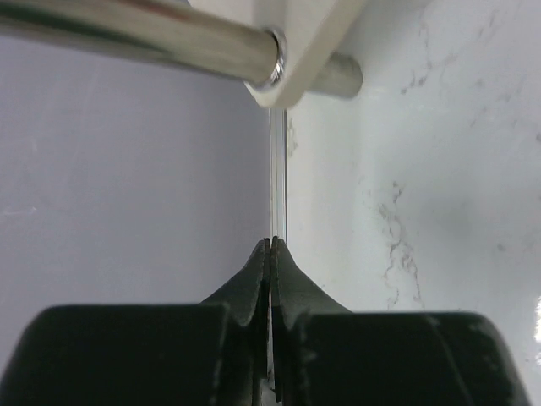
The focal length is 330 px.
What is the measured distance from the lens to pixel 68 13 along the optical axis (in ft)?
0.31

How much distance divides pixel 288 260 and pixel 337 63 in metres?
0.13

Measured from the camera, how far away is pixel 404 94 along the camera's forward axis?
183mm

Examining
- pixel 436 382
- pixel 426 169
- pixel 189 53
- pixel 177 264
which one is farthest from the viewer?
pixel 177 264

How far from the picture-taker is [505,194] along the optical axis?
15.2 centimetres

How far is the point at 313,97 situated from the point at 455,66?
0.09m

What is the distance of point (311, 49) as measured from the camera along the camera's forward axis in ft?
0.48

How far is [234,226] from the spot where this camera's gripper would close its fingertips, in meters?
0.17

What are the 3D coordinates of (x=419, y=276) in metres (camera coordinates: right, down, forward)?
(0.082, 0.041, 0.187)

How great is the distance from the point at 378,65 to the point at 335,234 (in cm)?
11.0

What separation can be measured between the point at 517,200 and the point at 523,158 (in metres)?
0.02

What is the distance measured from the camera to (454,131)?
16.6cm

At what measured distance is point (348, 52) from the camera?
206 mm

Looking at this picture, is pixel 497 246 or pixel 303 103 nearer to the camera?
pixel 497 246

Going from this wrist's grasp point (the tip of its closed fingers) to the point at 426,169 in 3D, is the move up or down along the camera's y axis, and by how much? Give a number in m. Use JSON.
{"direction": "up", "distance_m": 0.037}

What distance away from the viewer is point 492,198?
0.514ft

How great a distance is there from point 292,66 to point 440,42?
0.08 metres

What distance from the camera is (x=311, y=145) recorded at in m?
0.24

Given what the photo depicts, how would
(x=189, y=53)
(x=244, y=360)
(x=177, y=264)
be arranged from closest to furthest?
(x=244, y=360)
(x=189, y=53)
(x=177, y=264)

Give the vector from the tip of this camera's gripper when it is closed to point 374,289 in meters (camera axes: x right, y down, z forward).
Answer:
(0.065, 0.036, 0.061)

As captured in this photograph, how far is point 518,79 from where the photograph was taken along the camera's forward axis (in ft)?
0.47

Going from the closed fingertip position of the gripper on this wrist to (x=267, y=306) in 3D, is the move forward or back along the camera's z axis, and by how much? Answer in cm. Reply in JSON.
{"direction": "back", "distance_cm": 7.2}

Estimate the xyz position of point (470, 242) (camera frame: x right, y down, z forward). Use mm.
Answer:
(98, 19, 166)

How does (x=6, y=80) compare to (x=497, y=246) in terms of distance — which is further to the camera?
(x=6, y=80)

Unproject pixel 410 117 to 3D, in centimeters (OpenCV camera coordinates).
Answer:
(7.5, -4.8, 18.2)

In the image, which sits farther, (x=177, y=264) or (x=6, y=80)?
(x=177, y=264)

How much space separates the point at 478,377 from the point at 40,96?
0.26m
